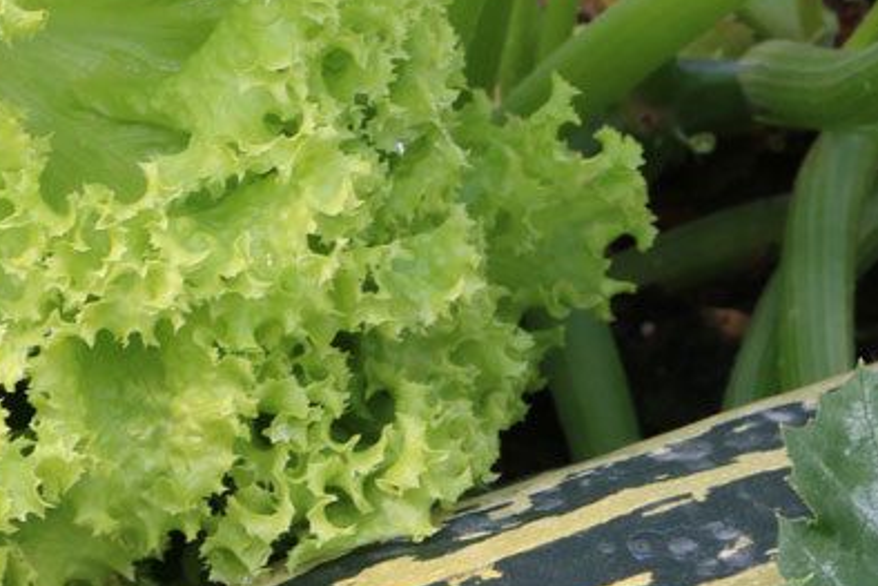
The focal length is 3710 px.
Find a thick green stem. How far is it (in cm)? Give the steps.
Location: (830, 248)
Edges: (792, 388), (863, 128)
Size in pixels = √((863 - 792)² + (388 - 128)²) = 270 px
Physical size ≈ 6.9 cm
Distance = focal length · physical size / size in pixels = 3710 · 6.9 / 270 = 94.8 cm
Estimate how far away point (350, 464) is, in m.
0.81
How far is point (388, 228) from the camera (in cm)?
82.2
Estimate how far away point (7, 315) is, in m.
0.77
